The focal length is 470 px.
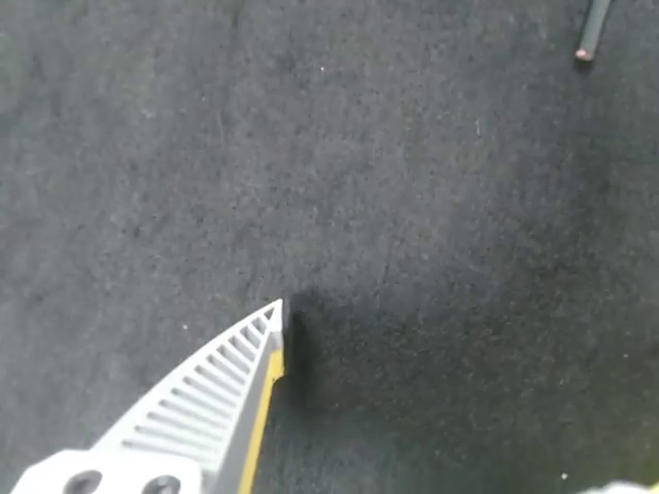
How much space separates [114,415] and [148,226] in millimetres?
51

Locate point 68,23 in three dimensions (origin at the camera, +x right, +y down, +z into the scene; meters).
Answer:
(-0.069, -0.060, 0.129)

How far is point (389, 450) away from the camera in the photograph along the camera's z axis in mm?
123

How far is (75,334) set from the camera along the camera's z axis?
0.411 feet

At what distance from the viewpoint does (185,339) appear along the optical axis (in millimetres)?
124

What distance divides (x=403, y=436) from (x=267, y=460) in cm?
3.6

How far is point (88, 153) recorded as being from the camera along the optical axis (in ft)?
0.414

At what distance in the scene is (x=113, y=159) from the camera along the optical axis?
12.6cm

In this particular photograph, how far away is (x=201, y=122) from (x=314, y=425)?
8.5 cm

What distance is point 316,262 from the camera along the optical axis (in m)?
0.124

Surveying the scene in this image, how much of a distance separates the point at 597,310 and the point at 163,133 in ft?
0.404

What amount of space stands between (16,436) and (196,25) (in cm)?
12.0

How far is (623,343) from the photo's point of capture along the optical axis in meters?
0.122

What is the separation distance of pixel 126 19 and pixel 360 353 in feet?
0.358

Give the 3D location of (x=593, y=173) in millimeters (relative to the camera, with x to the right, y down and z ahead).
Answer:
(72, -18, 122)

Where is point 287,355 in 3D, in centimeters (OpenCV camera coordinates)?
(-0.8, 3.0, 12.4)

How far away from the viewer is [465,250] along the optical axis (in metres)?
0.123

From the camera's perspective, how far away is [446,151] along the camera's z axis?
4.87 inches
